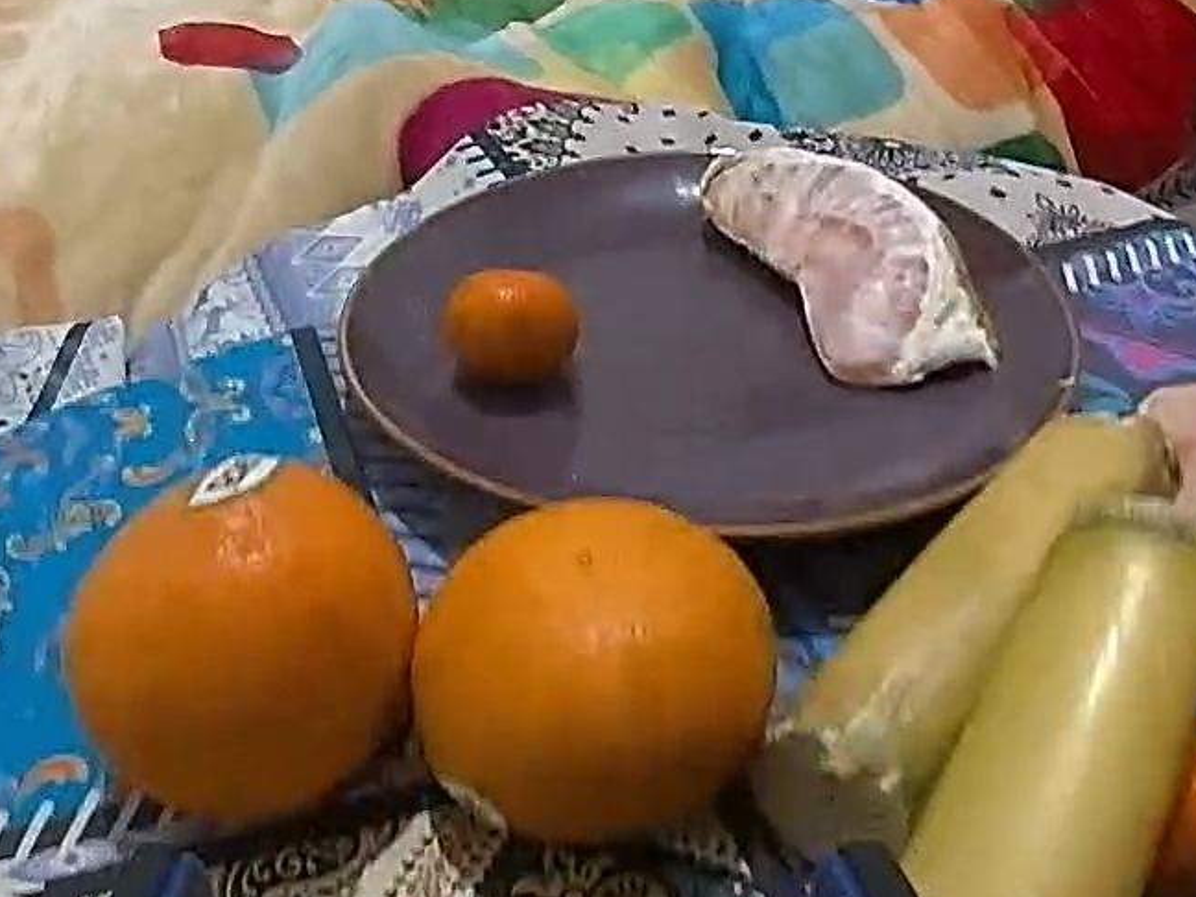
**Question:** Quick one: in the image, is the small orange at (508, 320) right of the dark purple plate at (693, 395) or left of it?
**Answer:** left

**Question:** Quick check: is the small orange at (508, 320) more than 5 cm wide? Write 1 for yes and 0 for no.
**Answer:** 0

